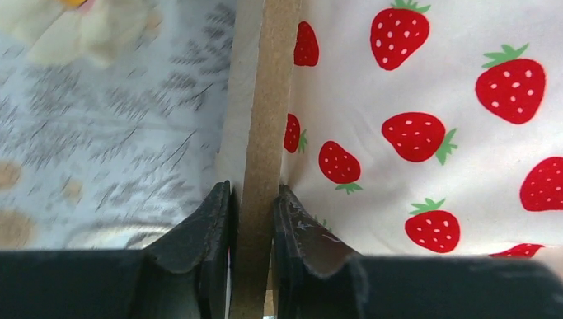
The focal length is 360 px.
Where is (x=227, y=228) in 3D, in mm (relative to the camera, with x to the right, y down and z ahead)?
(-14, 18, 93)

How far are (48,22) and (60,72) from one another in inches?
1.31

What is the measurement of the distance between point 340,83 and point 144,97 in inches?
5.72

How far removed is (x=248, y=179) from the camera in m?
0.118

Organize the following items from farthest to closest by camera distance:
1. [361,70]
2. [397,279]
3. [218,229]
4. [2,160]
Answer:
1. [2,160]
2. [361,70]
3. [218,229]
4. [397,279]

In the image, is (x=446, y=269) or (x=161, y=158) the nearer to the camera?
(x=446, y=269)

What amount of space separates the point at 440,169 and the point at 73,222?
0.783 ft

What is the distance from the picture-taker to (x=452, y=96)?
0.174 metres

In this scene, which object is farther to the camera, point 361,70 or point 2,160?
point 2,160

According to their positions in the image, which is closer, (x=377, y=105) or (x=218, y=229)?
(x=218, y=229)

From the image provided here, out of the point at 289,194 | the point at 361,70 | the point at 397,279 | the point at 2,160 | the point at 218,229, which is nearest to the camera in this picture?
the point at 397,279

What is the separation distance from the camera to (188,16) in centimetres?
24.6

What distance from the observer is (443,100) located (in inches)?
6.86

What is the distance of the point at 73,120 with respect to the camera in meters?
0.236

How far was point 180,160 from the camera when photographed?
0.256 m

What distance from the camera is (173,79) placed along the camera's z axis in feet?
0.815

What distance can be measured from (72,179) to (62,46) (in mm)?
91

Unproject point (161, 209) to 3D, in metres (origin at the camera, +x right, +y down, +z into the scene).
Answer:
(-0.088, 0.037, 0.257)

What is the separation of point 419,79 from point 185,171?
169 mm

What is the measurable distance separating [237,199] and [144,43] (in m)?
0.172

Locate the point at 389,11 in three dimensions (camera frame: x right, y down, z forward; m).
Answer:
(0.050, -0.069, 0.166)

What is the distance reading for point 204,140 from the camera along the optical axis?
25.9cm

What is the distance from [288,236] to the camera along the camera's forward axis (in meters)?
0.089
